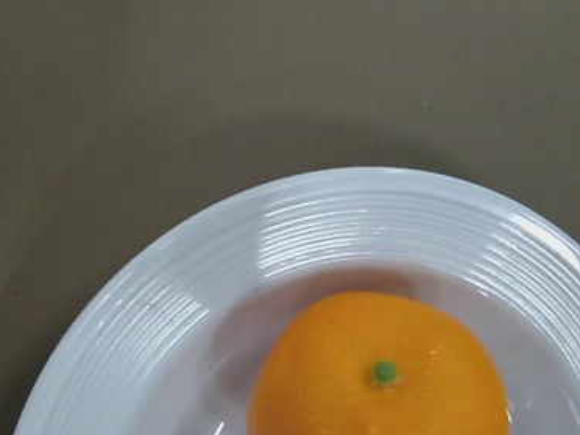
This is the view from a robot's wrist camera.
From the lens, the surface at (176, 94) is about 239 millimeters away.
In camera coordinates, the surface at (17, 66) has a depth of 226 millimeters.
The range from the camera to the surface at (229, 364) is 227 millimeters.
